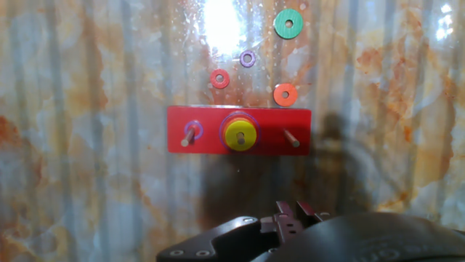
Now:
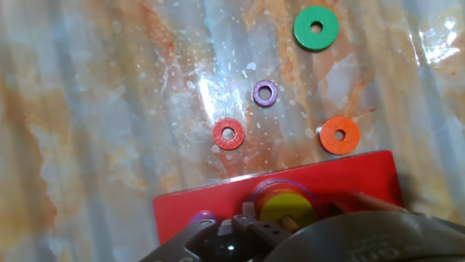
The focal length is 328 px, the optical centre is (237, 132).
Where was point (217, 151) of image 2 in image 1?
[211, 87]
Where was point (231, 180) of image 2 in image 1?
[215, 106]
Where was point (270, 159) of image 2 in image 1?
[241, 99]
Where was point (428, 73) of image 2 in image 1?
[350, 69]
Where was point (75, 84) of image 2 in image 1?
[130, 23]
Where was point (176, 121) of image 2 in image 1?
[189, 63]
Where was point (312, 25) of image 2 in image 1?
[286, 21]
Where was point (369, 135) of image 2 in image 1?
[303, 98]
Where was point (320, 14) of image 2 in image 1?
[293, 15]
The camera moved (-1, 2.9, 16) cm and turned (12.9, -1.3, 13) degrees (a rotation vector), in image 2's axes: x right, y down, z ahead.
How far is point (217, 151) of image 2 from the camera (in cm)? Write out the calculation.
Match in image 1: (211, 87)
Lens distortion: small
Corrected for the turn = (211, 87) rotated by (-12.9, 1.3, -13) degrees = (217, 167)
Parallax in y = 167 - 151 = 16 px
Pixels from centre = 167 - 132 = 35 px
Depth = (focal length * move down - pixels from centre * move ahead) / parallax = (328 * 2.9 - 35 * 16) / 16 = (951.2 - 560) / 16 = 391.2 / 16 = 24.4 cm
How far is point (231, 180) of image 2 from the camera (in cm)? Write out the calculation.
Match in image 1: (215, 106)
Lens distortion: small
Corrected for the turn = (215, 106) rotated by (-12.9, 1.3, -13) degrees = (225, 184)
Parallax in x = 225 - 231 = -6 px, too small to triangulate
Estimated depth: about 25.2 cm
